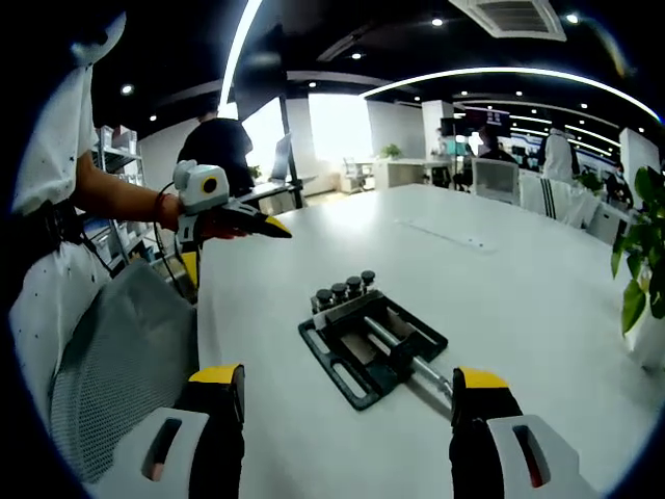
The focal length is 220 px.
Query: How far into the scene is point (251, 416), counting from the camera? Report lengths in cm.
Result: 17.9 cm
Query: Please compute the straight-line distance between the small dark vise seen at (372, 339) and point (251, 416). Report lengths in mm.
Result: 162 mm
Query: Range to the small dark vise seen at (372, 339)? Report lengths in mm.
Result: 235 mm
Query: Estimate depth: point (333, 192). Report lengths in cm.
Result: 507.0 cm
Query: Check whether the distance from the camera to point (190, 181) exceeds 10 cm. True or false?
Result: True
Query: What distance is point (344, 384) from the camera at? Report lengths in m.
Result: 0.210 m
